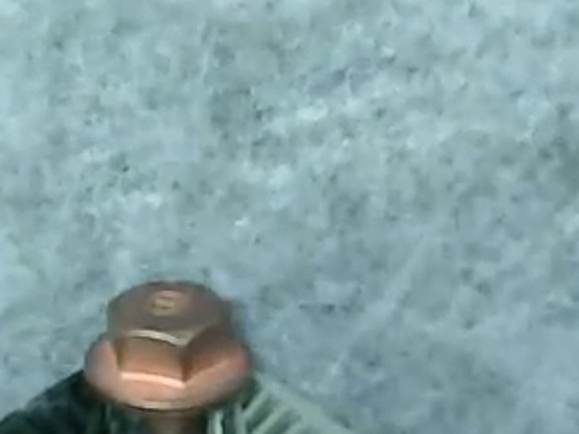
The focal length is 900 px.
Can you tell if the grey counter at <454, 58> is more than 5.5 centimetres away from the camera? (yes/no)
Yes
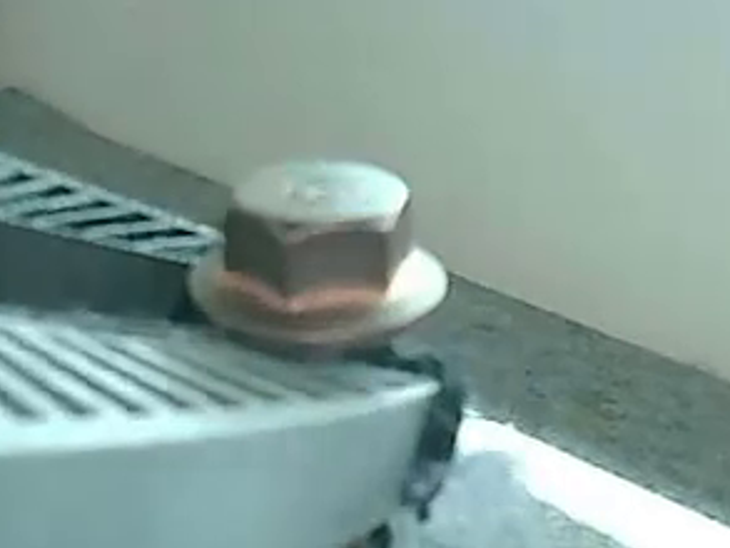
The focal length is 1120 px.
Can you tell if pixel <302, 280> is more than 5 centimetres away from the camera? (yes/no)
Yes
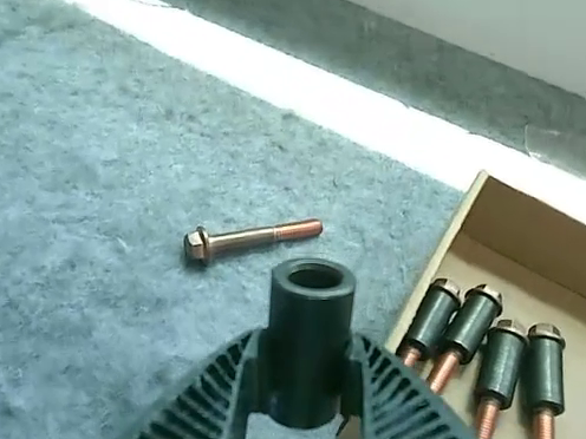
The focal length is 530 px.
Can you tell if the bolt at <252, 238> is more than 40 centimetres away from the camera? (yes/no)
No
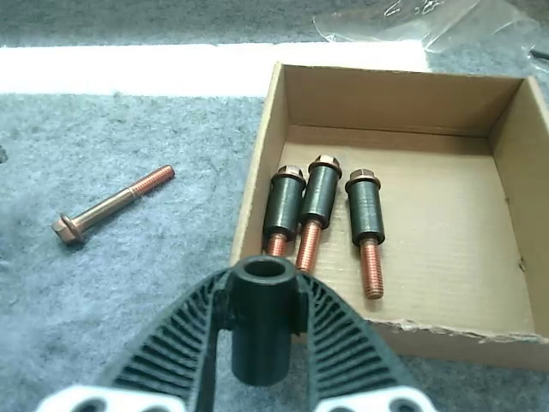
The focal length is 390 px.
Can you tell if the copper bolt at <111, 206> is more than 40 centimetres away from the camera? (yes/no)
No
